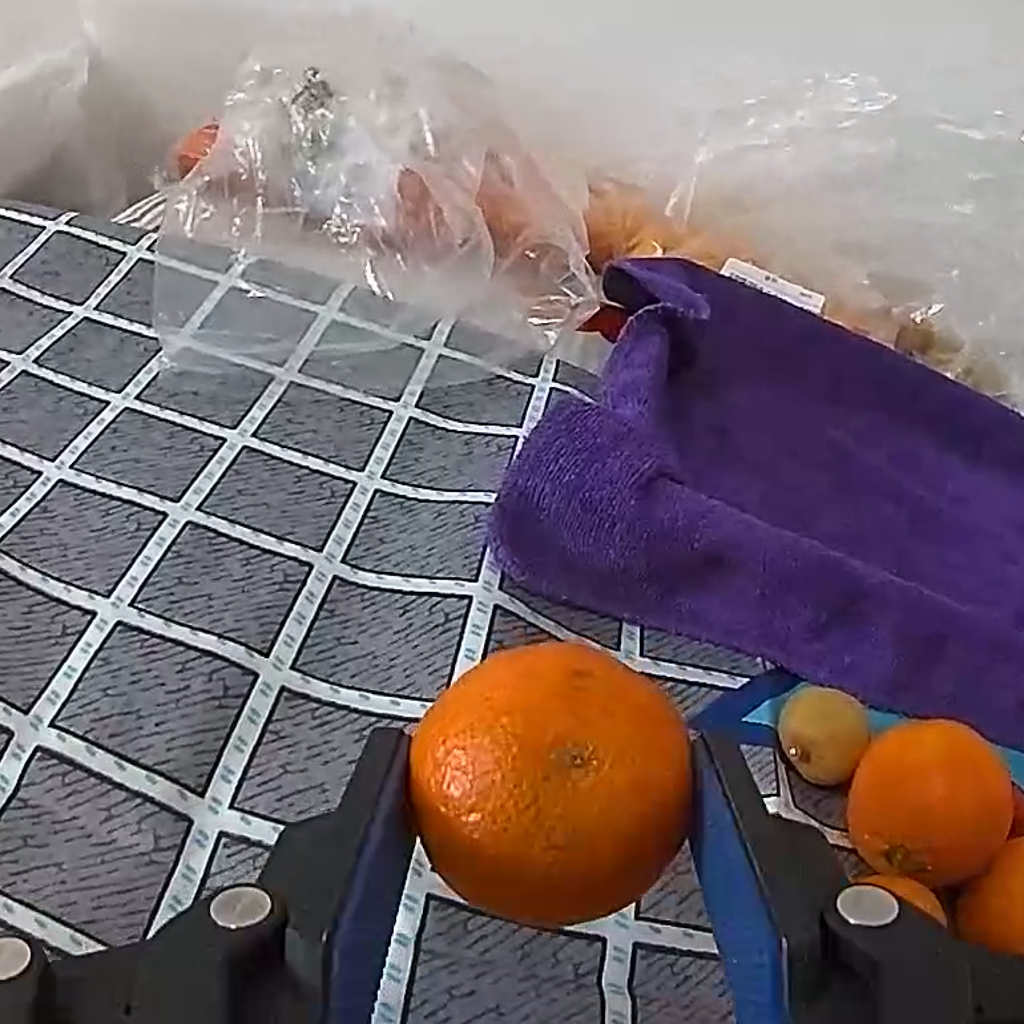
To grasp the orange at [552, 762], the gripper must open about 1.5 inches.
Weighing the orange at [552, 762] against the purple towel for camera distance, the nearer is the orange.
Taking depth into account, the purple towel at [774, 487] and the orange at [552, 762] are 8.6 inches apart.
